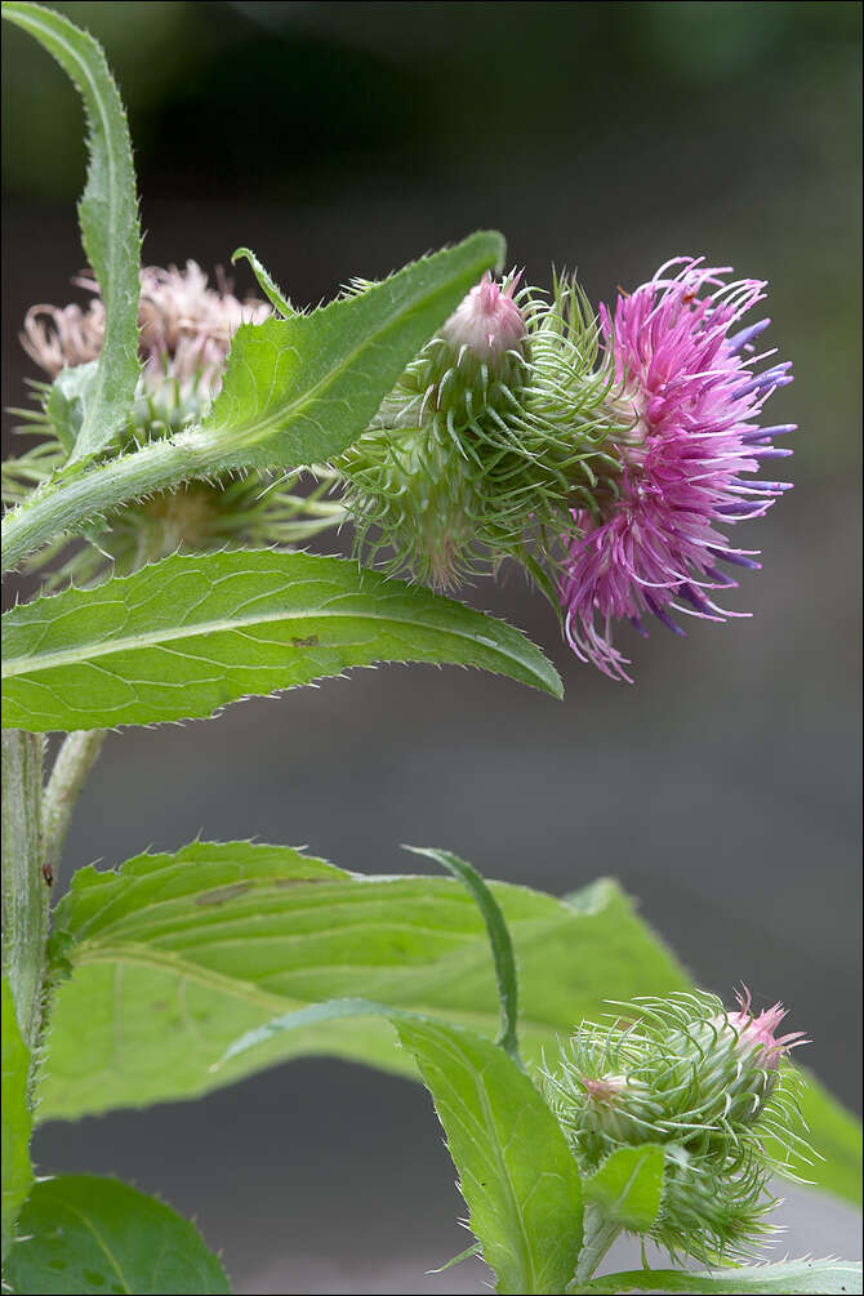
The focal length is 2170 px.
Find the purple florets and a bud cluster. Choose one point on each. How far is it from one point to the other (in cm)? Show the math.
Purple florets: at (675, 457), depth ≈ 12.8 cm
Bud cluster: at (486, 436), depth ≈ 12.4 cm
Offset across the image ≈ 1.1 cm
Depth offset = 12.8 - 12.4 = 0.4 cm
Total distance = √(offset across the image² + depth offset²) = √(1.1² + 0.4²) = 1.2 cm
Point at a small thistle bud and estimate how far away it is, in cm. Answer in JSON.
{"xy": [686, 1110], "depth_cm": 11.8}
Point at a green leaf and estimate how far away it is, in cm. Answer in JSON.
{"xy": [297, 957], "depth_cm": 15.2}
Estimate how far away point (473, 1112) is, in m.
0.115
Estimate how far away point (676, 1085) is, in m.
0.118
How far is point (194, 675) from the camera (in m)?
0.123
